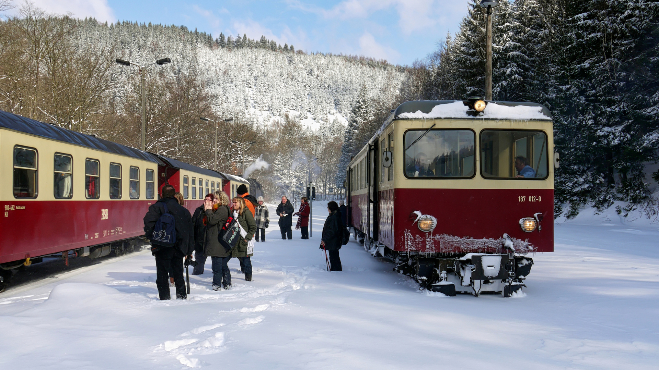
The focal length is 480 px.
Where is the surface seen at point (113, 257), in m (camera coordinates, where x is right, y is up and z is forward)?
(-5.68, -1.91, 12.73)

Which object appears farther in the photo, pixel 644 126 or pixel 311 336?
pixel 644 126

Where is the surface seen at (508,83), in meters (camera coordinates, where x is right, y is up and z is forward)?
(10.55, 5.99, 28.61)

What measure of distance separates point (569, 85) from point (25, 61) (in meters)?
25.5

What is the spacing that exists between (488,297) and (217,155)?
132 feet

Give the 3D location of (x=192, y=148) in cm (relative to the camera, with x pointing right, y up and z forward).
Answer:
(-1095, 290, 3878)

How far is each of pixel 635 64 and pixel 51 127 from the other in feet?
73.9

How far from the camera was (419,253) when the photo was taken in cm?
763

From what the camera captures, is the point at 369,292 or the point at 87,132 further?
the point at 87,132

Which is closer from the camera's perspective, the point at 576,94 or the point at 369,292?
the point at 369,292

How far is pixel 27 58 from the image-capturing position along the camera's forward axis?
73.6 feet

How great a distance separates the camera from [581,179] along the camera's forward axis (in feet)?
77.6

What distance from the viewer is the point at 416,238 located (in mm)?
7402

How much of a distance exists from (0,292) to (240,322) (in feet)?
15.6

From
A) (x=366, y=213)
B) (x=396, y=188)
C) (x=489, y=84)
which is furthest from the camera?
(x=489, y=84)

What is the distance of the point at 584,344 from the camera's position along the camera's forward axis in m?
4.87

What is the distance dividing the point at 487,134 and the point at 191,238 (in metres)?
4.70

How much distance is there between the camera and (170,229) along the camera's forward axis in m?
6.39

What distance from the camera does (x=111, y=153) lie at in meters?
11.6

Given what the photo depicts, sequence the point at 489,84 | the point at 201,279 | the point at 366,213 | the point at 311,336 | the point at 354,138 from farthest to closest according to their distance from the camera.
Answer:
the point at 354,138 → the point at 489,84 → the point at 366,213 → the point at 201,279 → the point at 311,336

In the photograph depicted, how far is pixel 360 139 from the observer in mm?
60250

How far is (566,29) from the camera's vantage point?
24500mm

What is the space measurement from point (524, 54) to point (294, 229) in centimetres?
1731
